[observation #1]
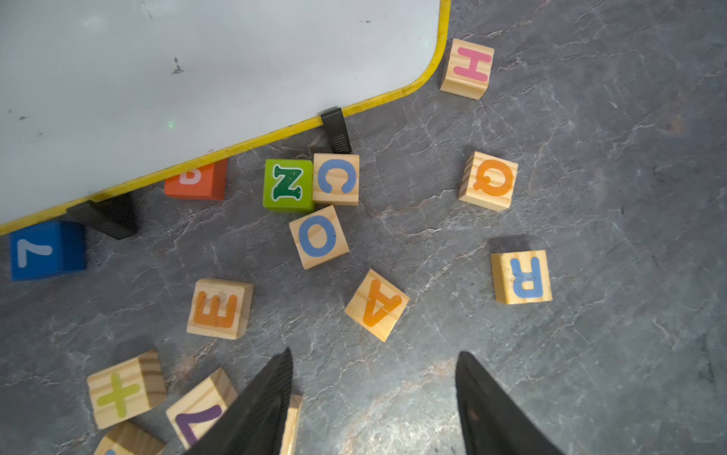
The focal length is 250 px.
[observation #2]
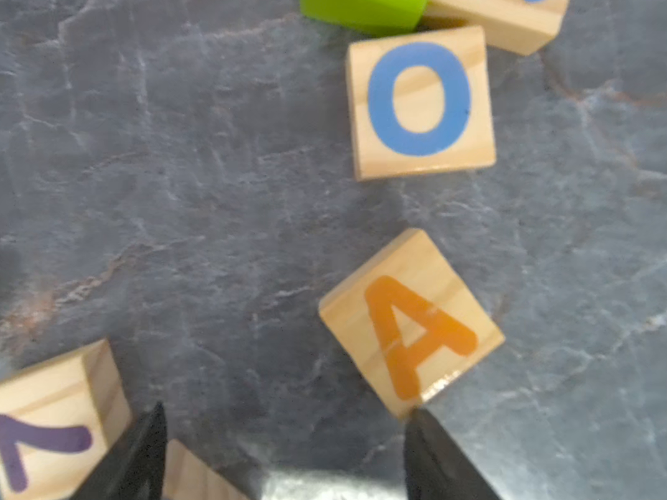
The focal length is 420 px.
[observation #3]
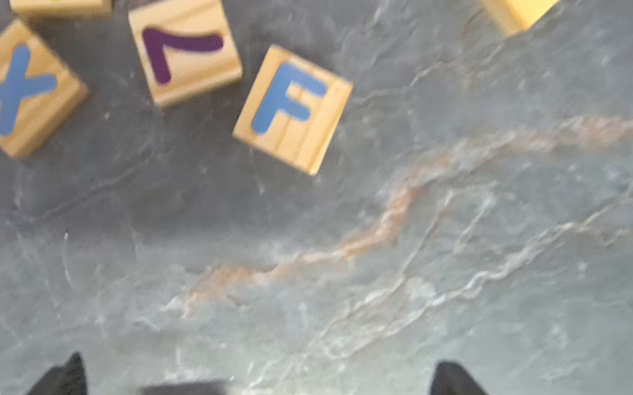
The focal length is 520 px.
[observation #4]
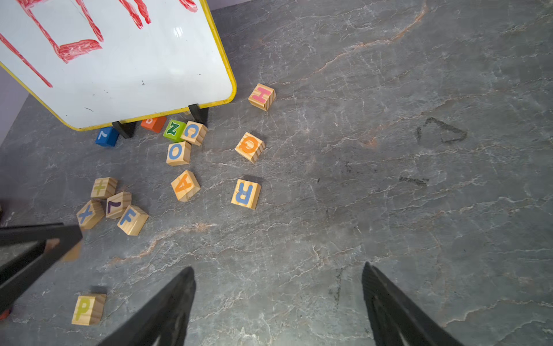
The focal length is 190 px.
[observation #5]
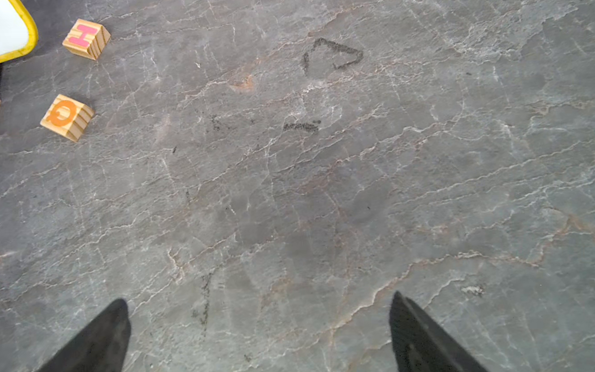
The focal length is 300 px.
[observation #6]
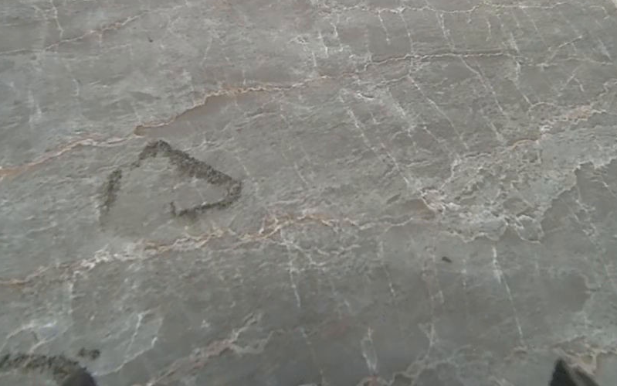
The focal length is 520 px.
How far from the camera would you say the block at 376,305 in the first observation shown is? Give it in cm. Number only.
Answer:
15.6
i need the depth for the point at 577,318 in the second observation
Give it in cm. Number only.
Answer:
11.8
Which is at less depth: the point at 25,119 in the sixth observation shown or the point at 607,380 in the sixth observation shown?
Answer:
point at 607,380 in the sixth observation shown
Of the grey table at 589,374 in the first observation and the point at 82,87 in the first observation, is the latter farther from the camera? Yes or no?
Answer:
No
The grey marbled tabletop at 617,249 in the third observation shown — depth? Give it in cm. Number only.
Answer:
20.3
